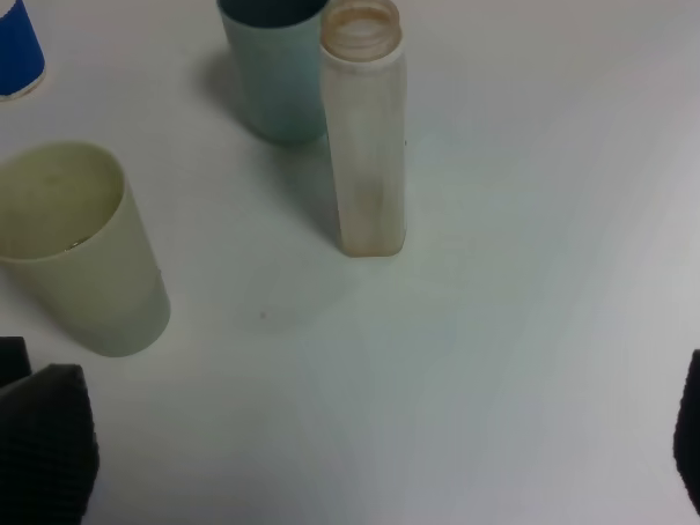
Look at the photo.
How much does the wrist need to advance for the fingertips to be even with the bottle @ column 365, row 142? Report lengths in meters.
about 0.233 meters
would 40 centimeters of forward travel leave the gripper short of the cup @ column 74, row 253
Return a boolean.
false
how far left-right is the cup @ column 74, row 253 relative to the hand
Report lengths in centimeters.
left: 11.8 centimeters
